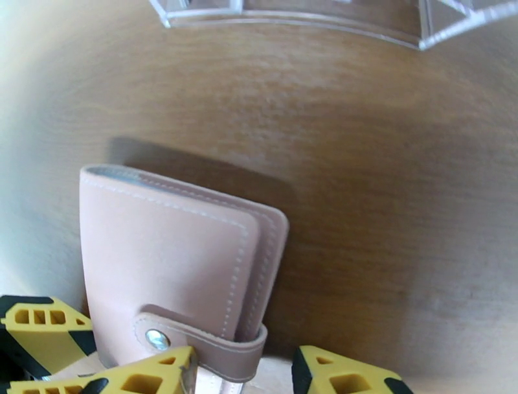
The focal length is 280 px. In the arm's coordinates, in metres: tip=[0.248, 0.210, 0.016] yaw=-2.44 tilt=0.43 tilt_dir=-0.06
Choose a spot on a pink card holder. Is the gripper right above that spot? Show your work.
Pink card holder: pixel (182, 257)
Where the gripper would land: (260, 350)
Error right in the picture ≈ -0.022 m
Error up in the picture ≈ 0.037 m
Picture right, in the arm's axes = (cos(yaw), sin(yaw)) = (cos(-2.44), sin(-2.44)) = (-0.764, -0.645)
Picture up, in the arm's axes = (-sin(yaw), cos(yaw)) = (0.645, -0.764)
Move = error right * picture right + error up * picture up = -0.022 * (-0.764, -0.645) + 0.037 * (0.645, -0.764) = (0.041, -0.014) m
Target = tip + move = (0.248, 0.210) + (0.041, -0.014) = (0.289, 0.196) m
Distance to move = sqrt(0.041^2 + (-0.014)^2) = 0.043 m
Lined up (within 0.02 m)? 0.043 >= 0.02, so no
